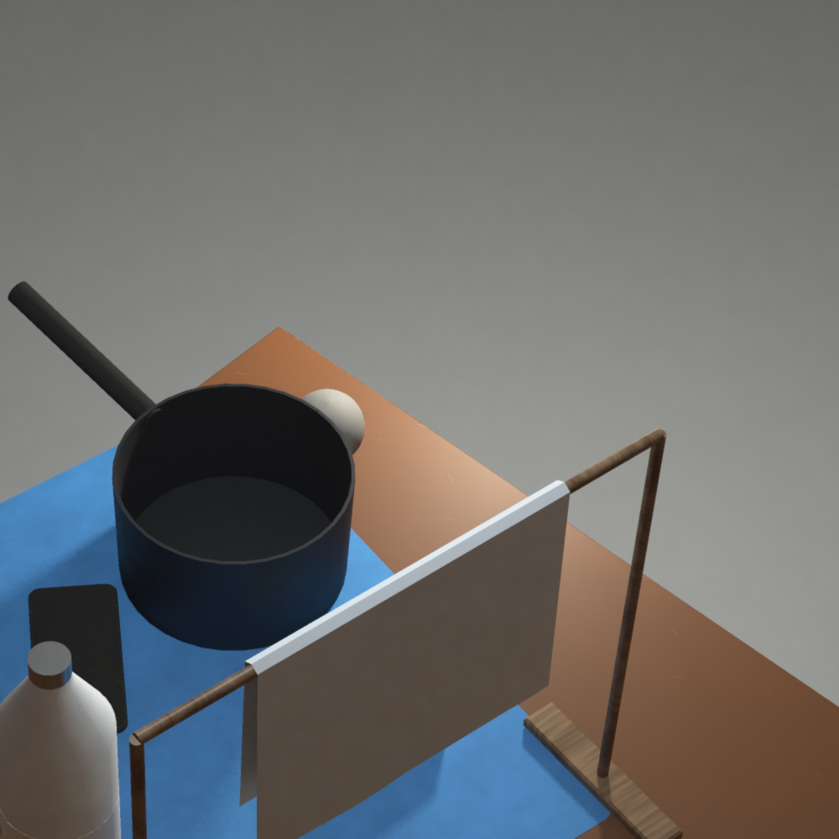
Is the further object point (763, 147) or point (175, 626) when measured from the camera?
point (763, 147)

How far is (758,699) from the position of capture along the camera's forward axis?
2.38 m

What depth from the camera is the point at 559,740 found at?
7.627 feet

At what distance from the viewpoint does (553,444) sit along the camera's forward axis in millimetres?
3416

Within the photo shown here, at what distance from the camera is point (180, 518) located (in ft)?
8.12

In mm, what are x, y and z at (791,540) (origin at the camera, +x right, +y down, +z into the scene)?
(431, 141, 3332)

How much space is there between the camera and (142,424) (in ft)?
7.89

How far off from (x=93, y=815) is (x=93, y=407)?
140.1 centimetres

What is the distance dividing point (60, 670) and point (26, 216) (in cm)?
173.8

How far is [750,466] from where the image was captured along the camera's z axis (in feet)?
11.19

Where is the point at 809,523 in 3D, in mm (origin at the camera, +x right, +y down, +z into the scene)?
(454, 121, 3352)

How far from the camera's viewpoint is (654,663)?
239.9 cm

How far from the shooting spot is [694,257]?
3648mm

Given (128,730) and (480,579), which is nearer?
(480,579)

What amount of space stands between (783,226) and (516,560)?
1805 millimetres

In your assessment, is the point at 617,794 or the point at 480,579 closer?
the point at 480,579

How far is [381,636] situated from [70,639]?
529 mm
